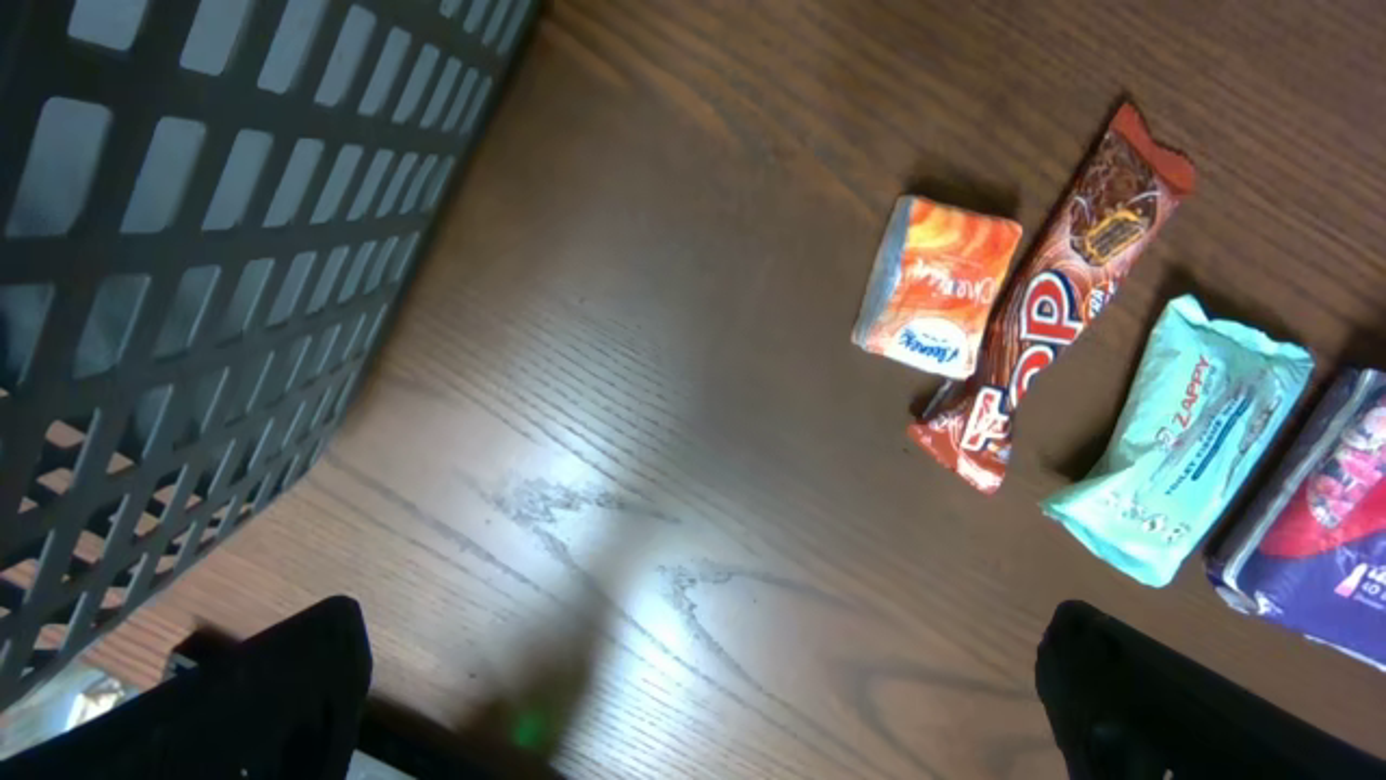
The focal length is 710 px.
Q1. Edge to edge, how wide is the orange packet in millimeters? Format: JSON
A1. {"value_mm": 57}

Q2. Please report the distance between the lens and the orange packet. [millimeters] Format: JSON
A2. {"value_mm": 311}

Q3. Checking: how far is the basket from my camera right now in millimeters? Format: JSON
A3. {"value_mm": 173}

